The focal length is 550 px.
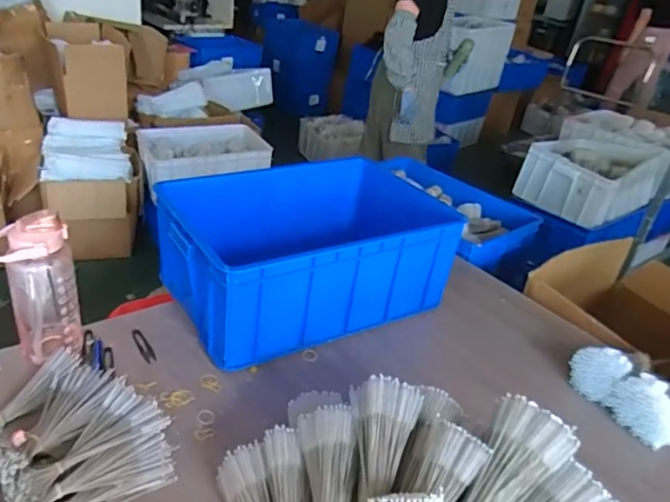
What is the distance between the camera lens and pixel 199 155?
2689 mm

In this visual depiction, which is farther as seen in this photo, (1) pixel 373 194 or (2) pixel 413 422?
(1) pixel 373 194

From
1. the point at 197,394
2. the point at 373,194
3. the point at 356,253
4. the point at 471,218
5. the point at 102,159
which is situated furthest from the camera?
the point at 102,159

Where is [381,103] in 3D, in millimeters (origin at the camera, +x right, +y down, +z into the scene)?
(221, -716, 2676)

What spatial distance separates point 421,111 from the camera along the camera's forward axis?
263.3 centimetres

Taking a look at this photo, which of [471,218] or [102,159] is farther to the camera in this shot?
[102,159]

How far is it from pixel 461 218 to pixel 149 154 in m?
1.85

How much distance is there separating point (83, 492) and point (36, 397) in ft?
0.74

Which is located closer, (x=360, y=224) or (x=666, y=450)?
(x=666, y=450)

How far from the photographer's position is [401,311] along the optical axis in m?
1.27

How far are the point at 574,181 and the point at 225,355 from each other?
5.969 ft

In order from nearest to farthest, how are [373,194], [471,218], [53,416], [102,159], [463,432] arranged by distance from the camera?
[463,432] → [53,416] → [373,194] → [471,218] → [102,159]

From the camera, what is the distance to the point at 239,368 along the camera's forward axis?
106.4 centimetres

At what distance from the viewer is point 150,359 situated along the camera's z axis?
1.05 meters

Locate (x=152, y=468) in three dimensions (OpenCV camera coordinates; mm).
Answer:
(-277, 330, 810)

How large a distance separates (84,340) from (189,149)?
5.948 ft

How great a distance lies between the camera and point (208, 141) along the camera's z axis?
277.7 centimetres

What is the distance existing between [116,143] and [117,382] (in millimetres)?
1948

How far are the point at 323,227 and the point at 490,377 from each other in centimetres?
56.0

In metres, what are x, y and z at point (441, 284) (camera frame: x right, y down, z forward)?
(0.247, 0.079, 1.302)

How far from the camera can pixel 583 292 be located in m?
1.78

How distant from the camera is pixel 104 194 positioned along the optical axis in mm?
2393

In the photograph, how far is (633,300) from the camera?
1.73 m
